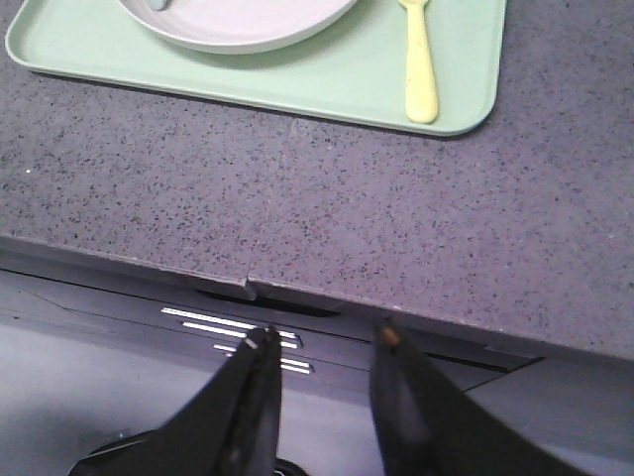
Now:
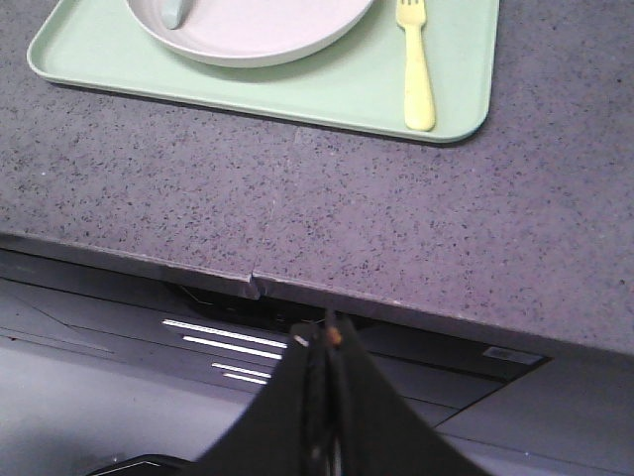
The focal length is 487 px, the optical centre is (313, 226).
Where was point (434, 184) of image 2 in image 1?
[436, 181]
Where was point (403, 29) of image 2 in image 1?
[405, 8]
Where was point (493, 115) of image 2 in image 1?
[500, 104]
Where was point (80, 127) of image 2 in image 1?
[65, 120]
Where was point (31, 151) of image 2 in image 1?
[14, 146]
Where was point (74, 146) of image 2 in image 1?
[59, 141]
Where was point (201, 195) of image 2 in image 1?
[193, 194]
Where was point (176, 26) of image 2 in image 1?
[163, 7]
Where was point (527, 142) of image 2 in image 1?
[535, 134]
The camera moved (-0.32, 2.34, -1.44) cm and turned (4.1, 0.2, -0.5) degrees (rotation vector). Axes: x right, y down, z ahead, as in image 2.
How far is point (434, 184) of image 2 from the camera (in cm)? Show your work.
In image 1: (436, 181)
Lens distortion: small
Corrected for the turn = (436, 181) rotated by (-4.1, -0.2, 0.5) degrees = (434, 217)
Disparity in y = 217 - 184 = 33 px
Pixels from centre = 217 - 226 = -9 px
Depth = (focal length * move down - pixels from centre * move ahead) / disparity = (487 * 2.34 - (-9) * (-1.44)) / 33 = (1139.58 - 12.96) / 33 = 1126.62 / 33 = 34.1 cm
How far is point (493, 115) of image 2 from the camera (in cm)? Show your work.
In image 1: (500, 104)
Lens distortion: small
Corrected for the turn = (500, 104) rotated by (-4.1, -0.2, 0.5) degrees = (496, 142)
Disparity in y = 142 - 115 = 27 px
Pixels from centre = 142 - 226 = -84 px
Depth = (focal length * move down - pixels from centre * move ahead) / disparity = (487 * 2.34 - (-84) * (-1.44)) / 27 = (1139.58 - 120.96) / 27 = 1018.62 / 27 = 37.7 cm
